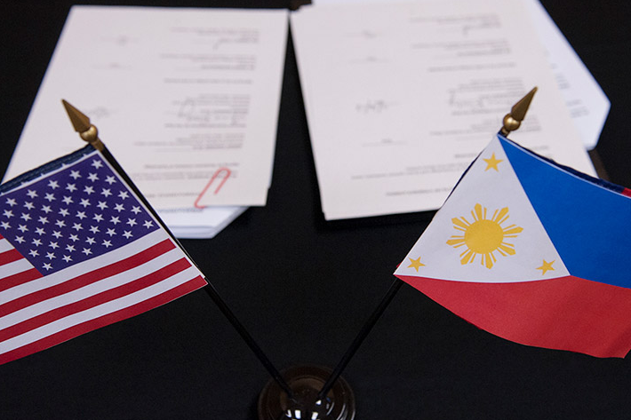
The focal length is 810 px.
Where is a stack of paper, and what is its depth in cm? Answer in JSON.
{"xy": [424, 87], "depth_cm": 70.4}
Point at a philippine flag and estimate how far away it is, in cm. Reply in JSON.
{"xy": [558, 253], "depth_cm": 42.1}
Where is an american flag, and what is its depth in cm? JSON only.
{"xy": [25, 264], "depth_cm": 43.4}
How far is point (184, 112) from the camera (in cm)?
69.4
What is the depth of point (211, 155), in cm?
65.8
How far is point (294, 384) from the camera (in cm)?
53.1
